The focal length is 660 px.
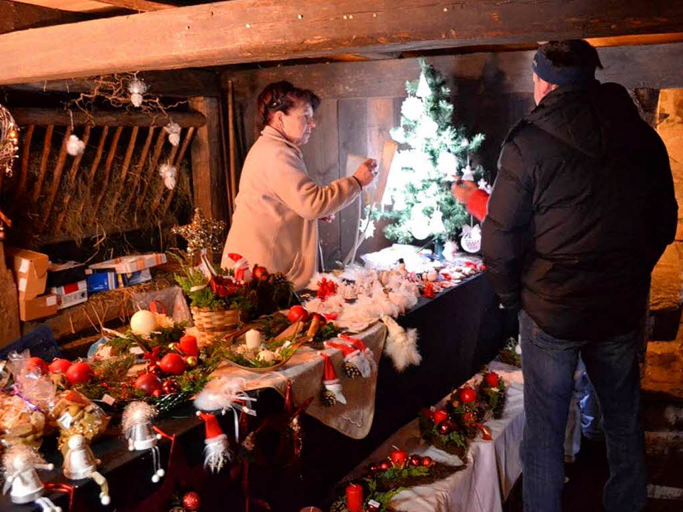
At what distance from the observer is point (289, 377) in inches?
79.0

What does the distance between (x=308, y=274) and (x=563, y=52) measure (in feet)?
5.23

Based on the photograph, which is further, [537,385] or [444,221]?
[444,221]

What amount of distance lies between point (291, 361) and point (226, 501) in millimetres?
474

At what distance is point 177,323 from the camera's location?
7.70 feet

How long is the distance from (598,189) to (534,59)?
47 centimetres

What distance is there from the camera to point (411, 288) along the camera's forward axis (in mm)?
2836

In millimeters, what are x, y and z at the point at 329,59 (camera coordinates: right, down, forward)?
(-82, -1389, 4617)

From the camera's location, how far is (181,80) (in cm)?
454

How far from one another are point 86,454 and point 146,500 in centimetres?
19

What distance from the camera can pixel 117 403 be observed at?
175 cm

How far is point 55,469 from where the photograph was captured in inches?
59.2

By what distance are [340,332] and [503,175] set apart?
834 millimetres

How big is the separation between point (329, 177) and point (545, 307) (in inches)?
117

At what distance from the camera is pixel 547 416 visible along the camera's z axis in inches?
83.7

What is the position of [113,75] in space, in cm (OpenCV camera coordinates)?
(-143, -113, 411)

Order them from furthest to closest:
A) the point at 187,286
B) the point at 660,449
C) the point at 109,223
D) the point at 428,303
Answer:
the point at 109,223 → the point at 660,449 → the point at 428,303 → the point at 187,286

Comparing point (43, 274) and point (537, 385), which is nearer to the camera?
point (537, 385)

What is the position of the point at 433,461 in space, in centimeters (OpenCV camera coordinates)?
(36, 80, 256)

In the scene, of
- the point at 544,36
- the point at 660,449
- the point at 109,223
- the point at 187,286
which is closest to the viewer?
the point at 544,36

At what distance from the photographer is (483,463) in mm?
2695

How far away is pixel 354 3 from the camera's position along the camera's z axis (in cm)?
200
